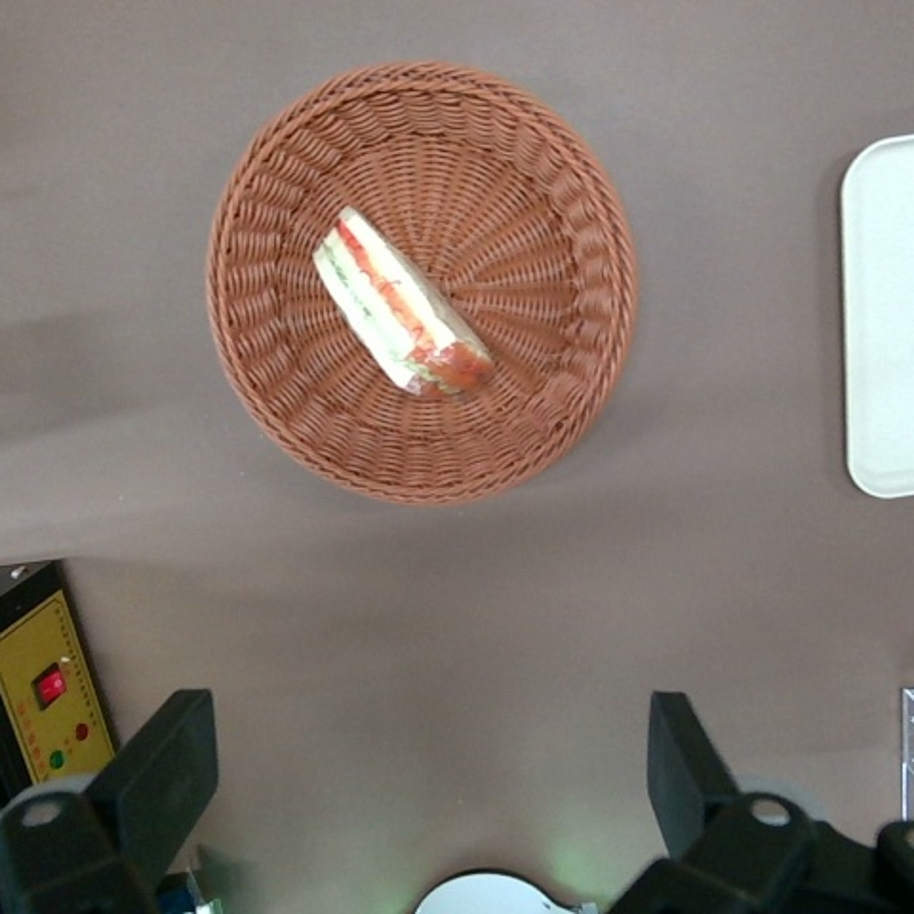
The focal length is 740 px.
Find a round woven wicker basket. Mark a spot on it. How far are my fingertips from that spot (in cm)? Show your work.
Where the fingertips would meet: pixel (437, 703), depth: about 16.3 cm
Round woven wicker basket: pixel (280, 179), depth: about 50.3 cm
Forward = object depth - fingertip depth = 50.3 - 16.3 = 34.0 cm
Right of the fingertips: about -13.3 cm
Down from the fingertips: about -24.8 cm
Straight-line distance = sqrt(forward^2 + right^2 + down^2) = sqrt(34.0^2 + (-13.3)^2 + (-24.8)^2) = 44.1 cm
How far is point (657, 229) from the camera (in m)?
0.537
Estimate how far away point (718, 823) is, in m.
0.103
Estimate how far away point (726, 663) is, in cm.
63.1
